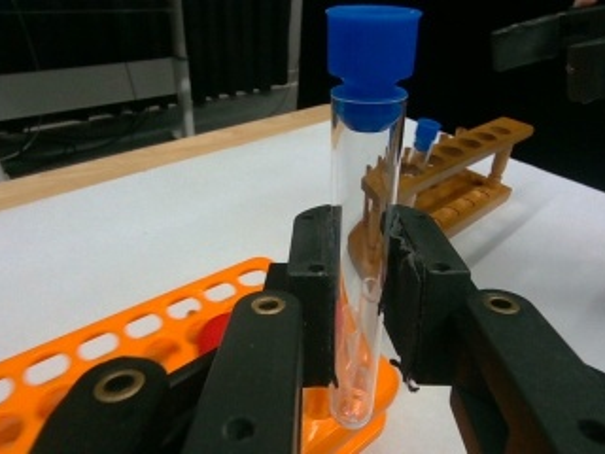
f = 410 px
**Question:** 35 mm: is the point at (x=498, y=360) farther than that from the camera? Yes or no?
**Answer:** Yes.

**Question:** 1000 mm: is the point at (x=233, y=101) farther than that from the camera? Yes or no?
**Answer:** Yes.

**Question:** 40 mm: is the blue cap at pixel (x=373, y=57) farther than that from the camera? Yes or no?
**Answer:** Yes.

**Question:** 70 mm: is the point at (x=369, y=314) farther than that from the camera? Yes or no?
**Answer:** Yes.

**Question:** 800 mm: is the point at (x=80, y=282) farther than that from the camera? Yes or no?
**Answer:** No.

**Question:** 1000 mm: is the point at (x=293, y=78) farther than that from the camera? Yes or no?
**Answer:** Yes.

